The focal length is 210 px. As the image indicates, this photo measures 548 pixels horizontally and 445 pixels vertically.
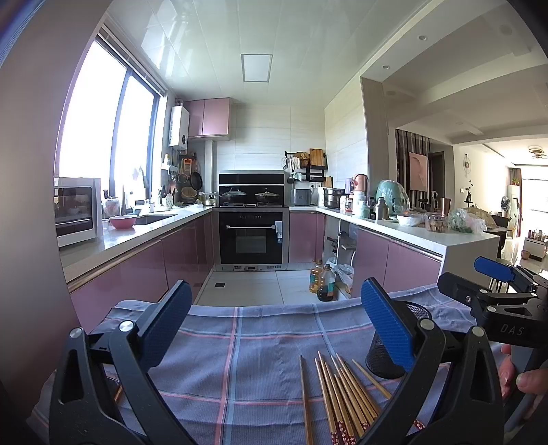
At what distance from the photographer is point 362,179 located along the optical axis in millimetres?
1814

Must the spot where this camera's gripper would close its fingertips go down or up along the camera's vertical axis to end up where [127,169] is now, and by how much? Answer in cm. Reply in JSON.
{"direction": "up", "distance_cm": 40.9}

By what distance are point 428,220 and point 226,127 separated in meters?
2.518

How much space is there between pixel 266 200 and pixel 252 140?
96.3 centimetres

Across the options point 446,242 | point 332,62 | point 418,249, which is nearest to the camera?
point 446,242

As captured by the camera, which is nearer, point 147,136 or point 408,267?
point 408,267

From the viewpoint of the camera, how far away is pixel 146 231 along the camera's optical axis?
2.893ft

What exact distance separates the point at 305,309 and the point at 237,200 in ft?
7.551

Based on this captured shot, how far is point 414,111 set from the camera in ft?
7.180

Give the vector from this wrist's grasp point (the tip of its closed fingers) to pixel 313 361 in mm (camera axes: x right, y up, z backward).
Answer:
(59, -189, -148)

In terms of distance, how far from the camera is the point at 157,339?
2.71 inches

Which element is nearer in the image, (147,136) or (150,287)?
(150,287)

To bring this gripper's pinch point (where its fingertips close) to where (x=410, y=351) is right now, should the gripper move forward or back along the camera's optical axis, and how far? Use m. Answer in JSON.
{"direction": "back", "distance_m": 0.073}

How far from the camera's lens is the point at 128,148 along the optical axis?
5.154 feet

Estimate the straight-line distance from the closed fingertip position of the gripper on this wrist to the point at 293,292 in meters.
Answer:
2.022

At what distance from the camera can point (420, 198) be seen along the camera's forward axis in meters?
3.322

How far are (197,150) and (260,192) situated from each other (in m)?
1.134

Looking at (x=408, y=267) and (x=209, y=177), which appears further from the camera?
(x=209, y=177)

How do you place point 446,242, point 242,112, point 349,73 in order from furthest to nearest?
point 242,112, point 349,73, point 446,242

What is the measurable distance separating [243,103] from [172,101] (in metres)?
1.070

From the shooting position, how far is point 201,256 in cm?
194.1

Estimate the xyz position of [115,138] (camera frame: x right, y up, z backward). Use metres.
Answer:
(-1.361, 0.698, -1.299)

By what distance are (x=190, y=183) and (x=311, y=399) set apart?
2888mm

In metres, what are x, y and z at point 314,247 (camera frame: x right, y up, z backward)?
(0.475, -0.332, -2.601)

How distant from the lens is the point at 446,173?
334.7 cm

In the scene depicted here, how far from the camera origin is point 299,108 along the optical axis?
285.7cm

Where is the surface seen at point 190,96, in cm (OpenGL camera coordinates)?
(-114.1, 167.0, -229.9)
